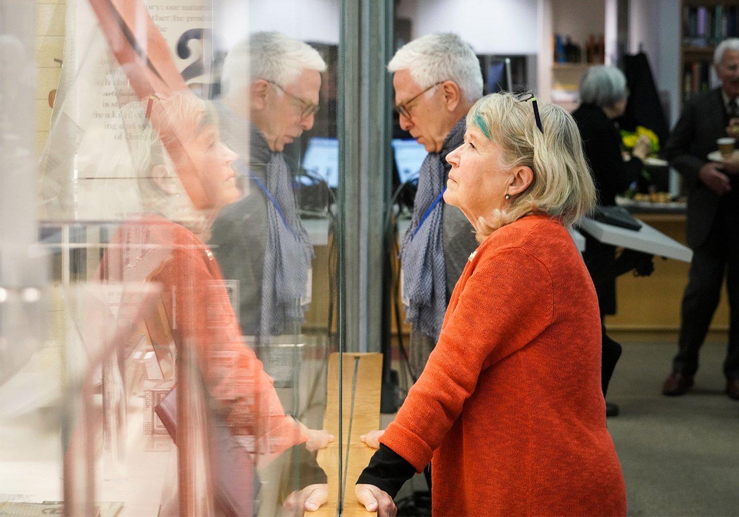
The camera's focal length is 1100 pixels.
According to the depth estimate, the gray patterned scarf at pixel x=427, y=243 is 3.4 metres from the camera.
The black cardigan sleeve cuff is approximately 0.1 metres in width.
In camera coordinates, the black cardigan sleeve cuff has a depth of 2.2 metres.
